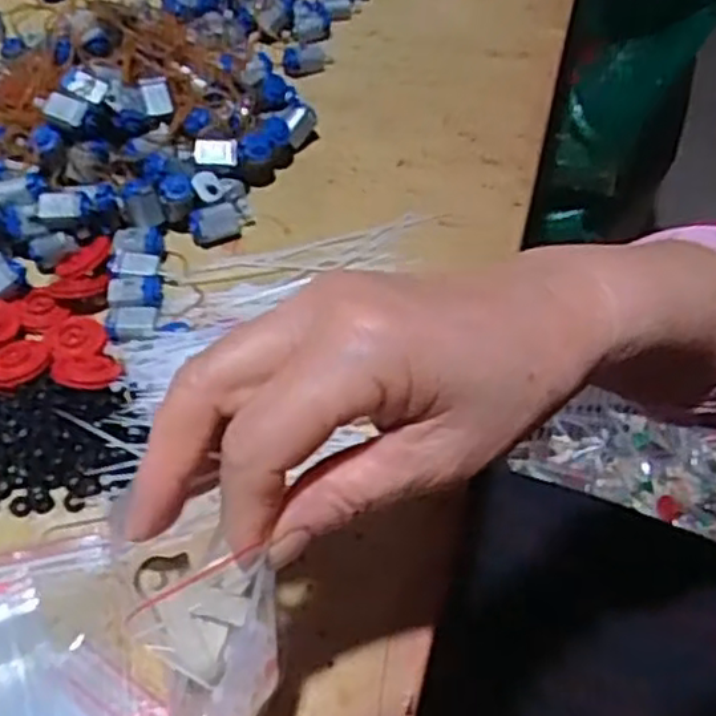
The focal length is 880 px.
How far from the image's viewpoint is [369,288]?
244 millimetres

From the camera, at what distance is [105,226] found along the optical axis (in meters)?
0.48

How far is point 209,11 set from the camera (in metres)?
0.61

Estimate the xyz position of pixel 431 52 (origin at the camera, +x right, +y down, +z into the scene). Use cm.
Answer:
(5.2, -21.9, 63.0)

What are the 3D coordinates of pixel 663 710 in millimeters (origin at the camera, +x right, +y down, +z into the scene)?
(162, 187, 487)

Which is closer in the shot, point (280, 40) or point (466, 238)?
point (466, 238)

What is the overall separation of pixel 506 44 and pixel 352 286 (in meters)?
0.46

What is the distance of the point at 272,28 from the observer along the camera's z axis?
630 millimetres

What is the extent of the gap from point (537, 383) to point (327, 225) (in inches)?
11.31

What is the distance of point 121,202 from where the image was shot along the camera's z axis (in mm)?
483

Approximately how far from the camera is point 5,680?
1.101ft

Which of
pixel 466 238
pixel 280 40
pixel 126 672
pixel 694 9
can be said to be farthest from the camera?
pixel 694 9

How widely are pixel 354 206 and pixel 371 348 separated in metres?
0.31

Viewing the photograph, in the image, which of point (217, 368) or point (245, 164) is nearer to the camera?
point (217, 368)

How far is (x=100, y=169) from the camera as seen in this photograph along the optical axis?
0.49 meters

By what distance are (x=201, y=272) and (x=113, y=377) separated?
99mm

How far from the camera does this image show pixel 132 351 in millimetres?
424

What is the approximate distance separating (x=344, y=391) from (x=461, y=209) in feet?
1.04

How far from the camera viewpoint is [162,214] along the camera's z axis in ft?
1.61

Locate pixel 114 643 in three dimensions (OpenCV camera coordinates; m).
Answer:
(-0.098, 0.114, 0.347)

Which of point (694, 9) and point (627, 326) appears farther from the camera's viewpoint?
point (694, 9)

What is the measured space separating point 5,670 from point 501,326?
23.9 centimetres

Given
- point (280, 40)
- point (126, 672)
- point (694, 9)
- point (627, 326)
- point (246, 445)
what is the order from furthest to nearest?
point (694, 9)
point (280, 40)
point (126, 672)
point (627, 326)
point (246, 445)
